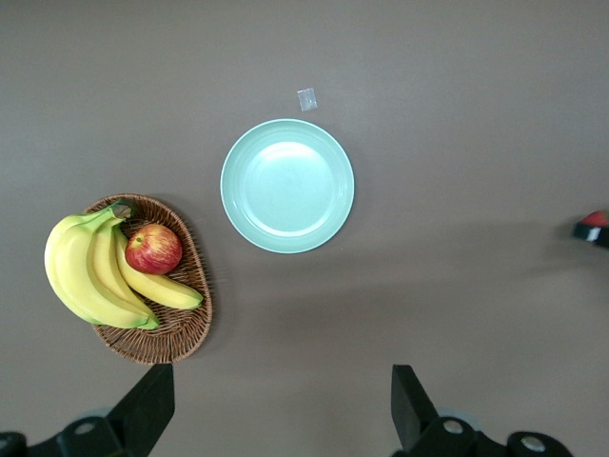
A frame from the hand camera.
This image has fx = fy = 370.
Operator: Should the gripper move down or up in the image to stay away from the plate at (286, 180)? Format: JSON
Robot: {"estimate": "down"}
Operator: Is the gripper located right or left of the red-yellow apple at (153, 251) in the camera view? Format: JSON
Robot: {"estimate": "right"}
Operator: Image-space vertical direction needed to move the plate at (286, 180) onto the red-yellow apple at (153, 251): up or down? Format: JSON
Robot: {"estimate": "down"}
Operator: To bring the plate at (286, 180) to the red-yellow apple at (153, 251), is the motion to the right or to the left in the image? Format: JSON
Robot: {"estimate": "left"}
